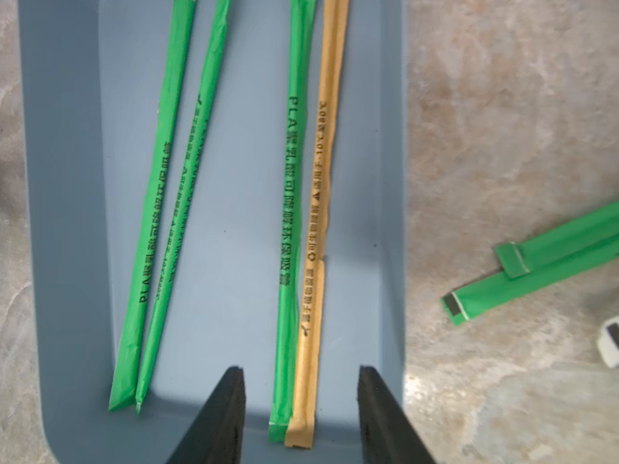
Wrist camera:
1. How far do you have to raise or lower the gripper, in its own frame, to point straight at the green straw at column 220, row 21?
96 millimetres up
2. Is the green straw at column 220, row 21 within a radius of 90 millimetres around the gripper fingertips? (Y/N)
N
